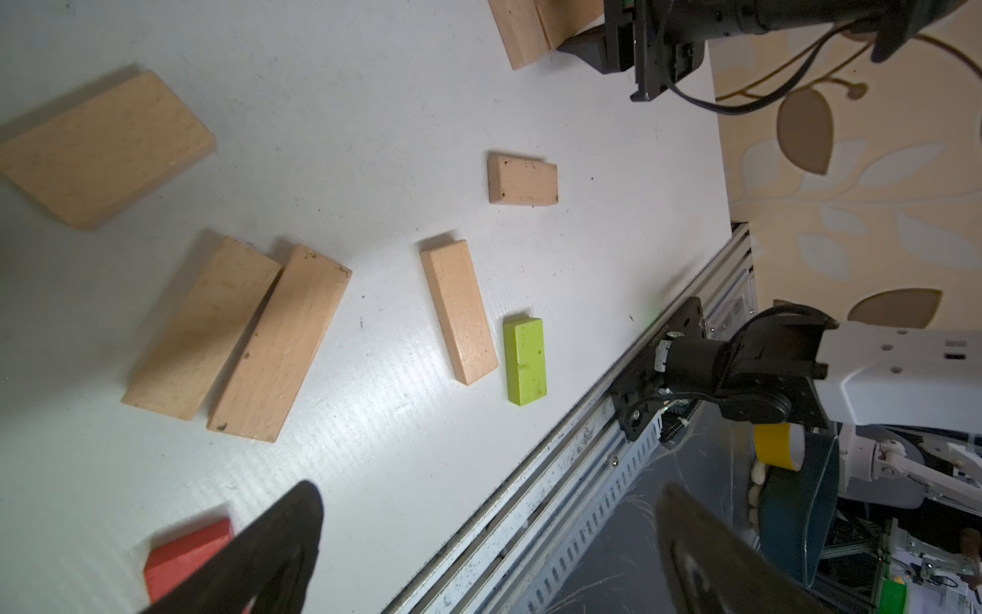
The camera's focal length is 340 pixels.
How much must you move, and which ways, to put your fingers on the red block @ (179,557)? Left 5.3 inches, down 2.7 inches and forward 0.9 inches
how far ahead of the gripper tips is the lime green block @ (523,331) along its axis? About 6.3 inches
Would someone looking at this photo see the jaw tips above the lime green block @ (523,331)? No
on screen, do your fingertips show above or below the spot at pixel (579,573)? Above
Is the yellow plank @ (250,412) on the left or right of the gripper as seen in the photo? Left
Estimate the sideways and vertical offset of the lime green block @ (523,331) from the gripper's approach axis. Right 1.0 inches and down 1.8 inches
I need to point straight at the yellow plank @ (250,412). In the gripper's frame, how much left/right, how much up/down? Left 4.4 inches and down 1.0 inches
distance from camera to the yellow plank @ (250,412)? About 6.3 inches
